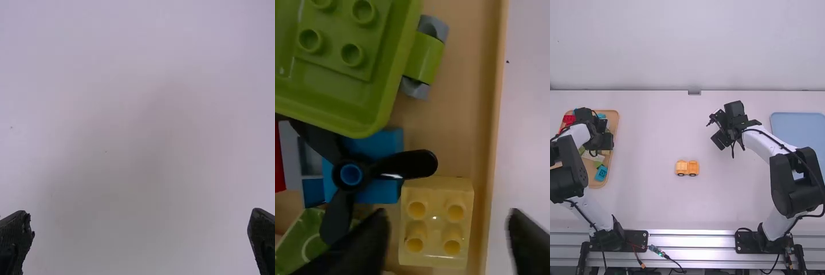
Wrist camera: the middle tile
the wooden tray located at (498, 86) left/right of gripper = right
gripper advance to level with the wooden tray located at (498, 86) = 4 centimeters
